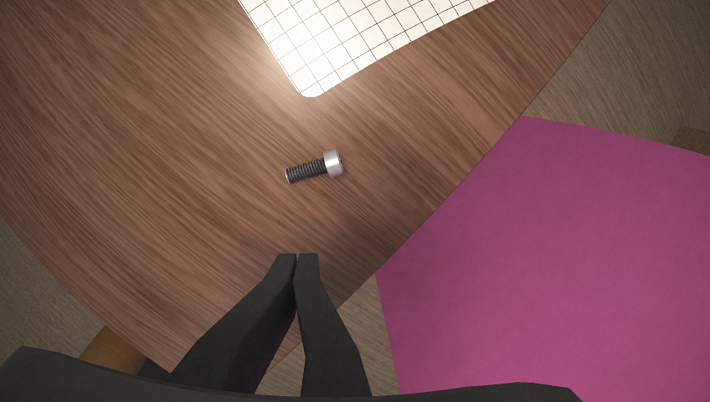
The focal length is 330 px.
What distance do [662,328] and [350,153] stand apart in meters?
0.436

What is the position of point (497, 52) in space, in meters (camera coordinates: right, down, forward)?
(0.105, -0.109, 0.207)

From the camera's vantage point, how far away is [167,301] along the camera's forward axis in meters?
0.256

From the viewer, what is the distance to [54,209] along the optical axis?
0.731 feet

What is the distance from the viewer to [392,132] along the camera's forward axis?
0.729 ft

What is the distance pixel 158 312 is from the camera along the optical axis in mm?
260

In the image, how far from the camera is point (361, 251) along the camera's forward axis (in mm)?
249

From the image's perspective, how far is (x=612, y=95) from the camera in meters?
1.085

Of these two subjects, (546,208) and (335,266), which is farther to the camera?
(546,208)

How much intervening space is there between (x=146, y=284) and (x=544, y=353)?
1.710 feet

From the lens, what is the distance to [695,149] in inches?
39.13

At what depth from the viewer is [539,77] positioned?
8.39 inches

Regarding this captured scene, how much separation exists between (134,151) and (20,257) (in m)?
2.063

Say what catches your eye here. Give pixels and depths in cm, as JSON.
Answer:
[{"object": "bolt", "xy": [316, 167], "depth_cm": 21.3}]

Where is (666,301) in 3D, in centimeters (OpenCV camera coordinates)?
(40.6, 13.1, 27.4)

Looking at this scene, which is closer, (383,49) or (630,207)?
(383,49)

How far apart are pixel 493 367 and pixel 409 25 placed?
0.510 m

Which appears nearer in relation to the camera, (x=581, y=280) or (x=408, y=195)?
(x=408, y=195)
